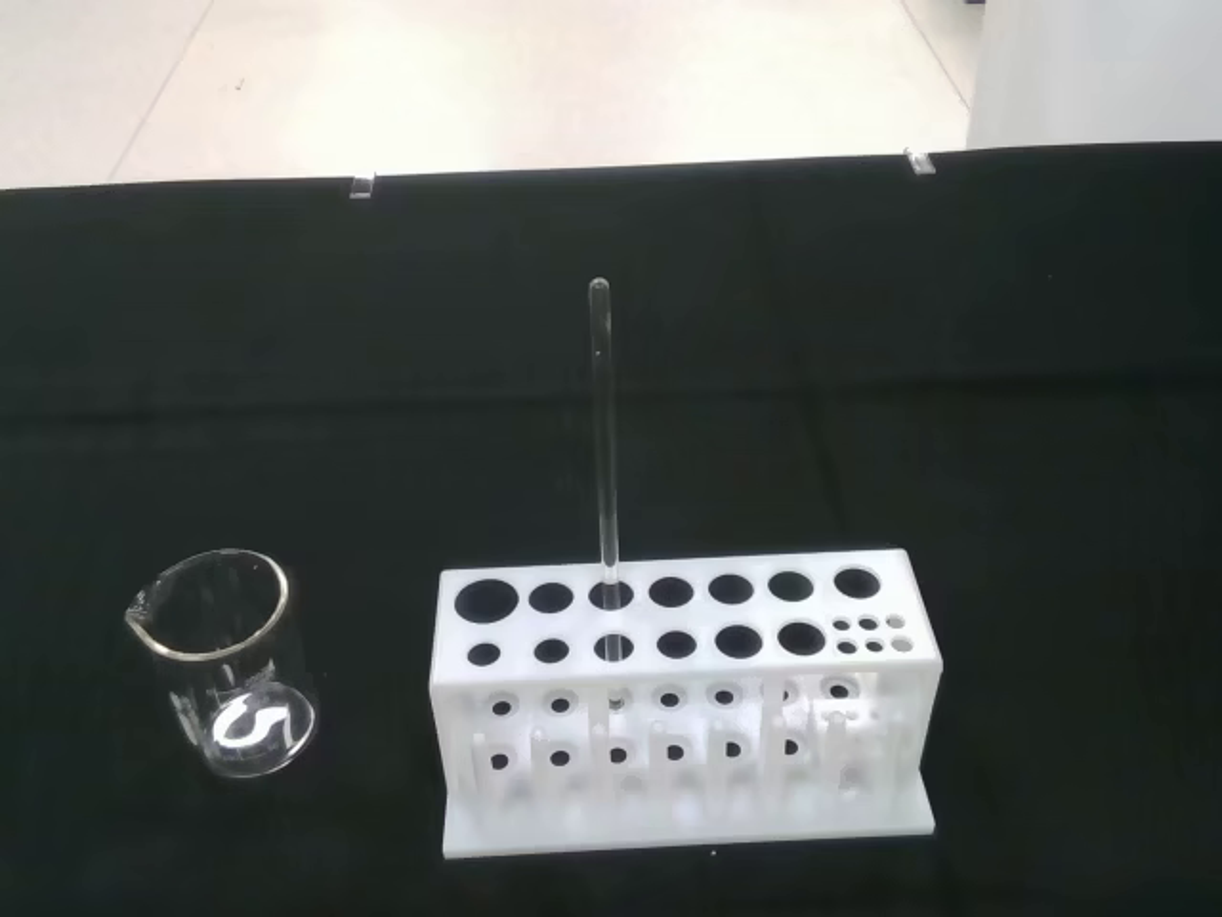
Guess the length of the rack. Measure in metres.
0.226 meters
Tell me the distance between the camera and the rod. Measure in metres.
0.508 meters
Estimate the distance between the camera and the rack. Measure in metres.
0.561 meters
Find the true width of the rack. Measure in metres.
0.132 meters
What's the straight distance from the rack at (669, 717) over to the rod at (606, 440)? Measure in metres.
0.146 meters
